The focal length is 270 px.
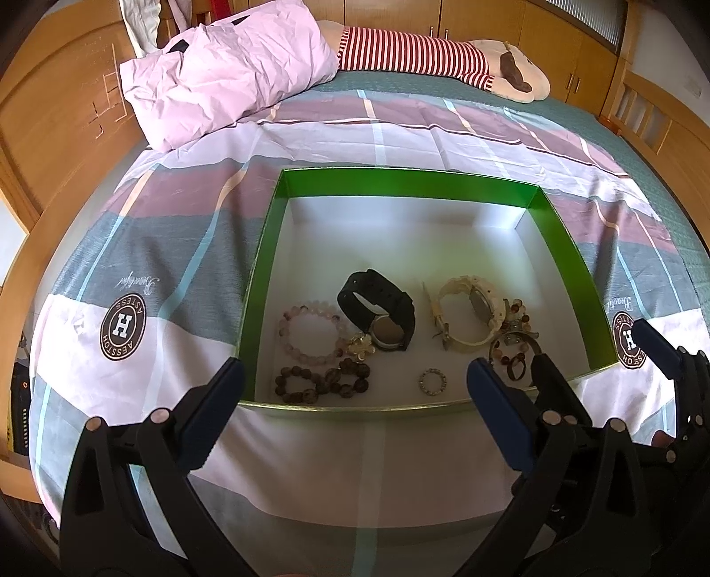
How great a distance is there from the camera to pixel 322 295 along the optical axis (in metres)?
0.249

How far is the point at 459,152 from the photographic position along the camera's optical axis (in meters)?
0.401

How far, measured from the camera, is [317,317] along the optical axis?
0.775 ft

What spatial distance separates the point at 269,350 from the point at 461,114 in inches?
24.20

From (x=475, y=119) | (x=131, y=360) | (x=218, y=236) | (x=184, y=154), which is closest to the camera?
(x=131, y=360)

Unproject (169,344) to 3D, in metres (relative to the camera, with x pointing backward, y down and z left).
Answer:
(-0.209, 0.058, 0.174)

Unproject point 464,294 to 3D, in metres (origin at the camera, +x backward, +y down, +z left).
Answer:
(-0.249, 0.011, -0.105)

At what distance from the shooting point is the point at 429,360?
215 mm

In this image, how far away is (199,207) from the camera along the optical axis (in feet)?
1.051

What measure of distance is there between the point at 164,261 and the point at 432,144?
1.448 feet

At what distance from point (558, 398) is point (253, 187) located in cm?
37.8

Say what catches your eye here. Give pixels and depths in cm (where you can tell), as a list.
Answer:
- small ring [433,381]
- cream watch [466,315]: 23.7 cm
- green box [573,249]: 19.7 cm

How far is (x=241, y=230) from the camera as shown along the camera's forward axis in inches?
11.53

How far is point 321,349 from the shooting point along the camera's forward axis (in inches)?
8.65

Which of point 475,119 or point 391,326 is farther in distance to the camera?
point 475,119

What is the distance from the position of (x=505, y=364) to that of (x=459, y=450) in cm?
8.5

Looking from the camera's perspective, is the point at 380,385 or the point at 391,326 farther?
the point at 391,326

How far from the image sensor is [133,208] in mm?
327
